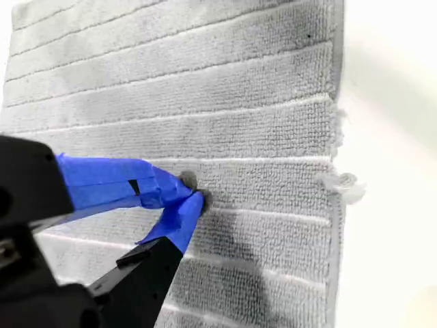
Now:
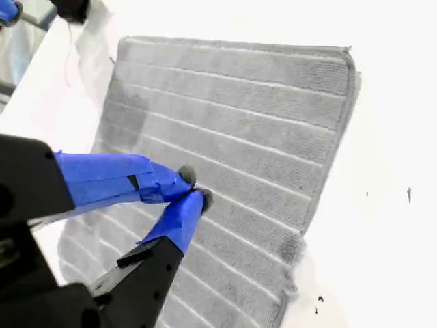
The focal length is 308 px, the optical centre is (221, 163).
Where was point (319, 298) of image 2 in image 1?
out of view
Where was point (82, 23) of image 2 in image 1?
out of view
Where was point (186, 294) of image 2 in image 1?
out of view
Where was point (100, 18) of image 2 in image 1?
out of view
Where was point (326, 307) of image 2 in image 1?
out of view
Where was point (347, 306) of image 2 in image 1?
out of view
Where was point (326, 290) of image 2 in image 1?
out of view
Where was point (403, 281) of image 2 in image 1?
out of view
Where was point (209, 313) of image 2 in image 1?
out of view
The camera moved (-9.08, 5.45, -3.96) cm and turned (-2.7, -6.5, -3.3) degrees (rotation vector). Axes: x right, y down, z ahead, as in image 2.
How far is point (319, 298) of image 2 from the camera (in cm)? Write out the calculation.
Same point in image 1: out of view, so can't triangulate
Estimated depth ≈ 20.5 cm
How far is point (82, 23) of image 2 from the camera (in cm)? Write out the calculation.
Same point in image 1: out of view, so can't triangulate
Estimated depth ≈ 44.9 cm
